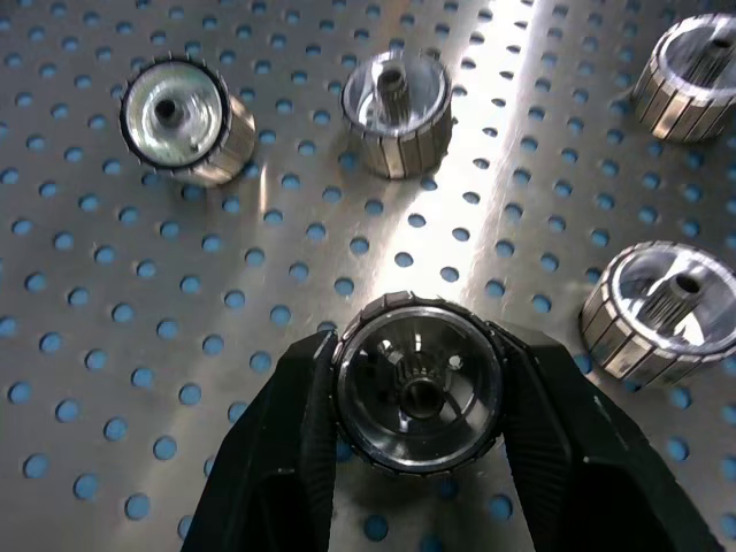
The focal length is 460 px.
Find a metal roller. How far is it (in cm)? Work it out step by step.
Position in the image: (658, 319)
Edge pixels: (658, 242), (658, 384)
Apparent span = 384 - 242 = 142 px
True span ≈ 4.0 cm
Distance = focal length · true span / apparent span = 460 · 4.0 / 142 = 13.0 cm
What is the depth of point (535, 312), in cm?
14.1
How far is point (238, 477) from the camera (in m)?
0.061
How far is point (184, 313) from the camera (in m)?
0.144
